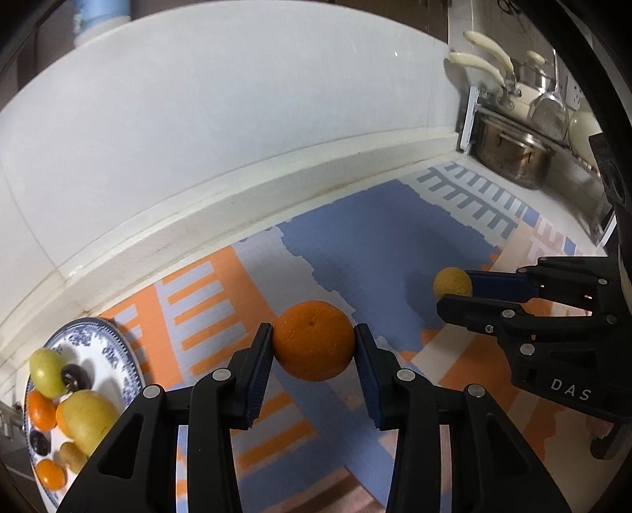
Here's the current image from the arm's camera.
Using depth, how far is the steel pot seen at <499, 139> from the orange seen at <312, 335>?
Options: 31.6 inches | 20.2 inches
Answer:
20.2 inches
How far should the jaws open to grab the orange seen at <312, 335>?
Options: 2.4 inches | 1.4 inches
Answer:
1.4 inches
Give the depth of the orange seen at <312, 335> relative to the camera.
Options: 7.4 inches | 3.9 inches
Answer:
3.9 inches
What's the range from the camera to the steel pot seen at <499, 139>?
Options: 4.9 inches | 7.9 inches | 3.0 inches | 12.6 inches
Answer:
12.6 inches
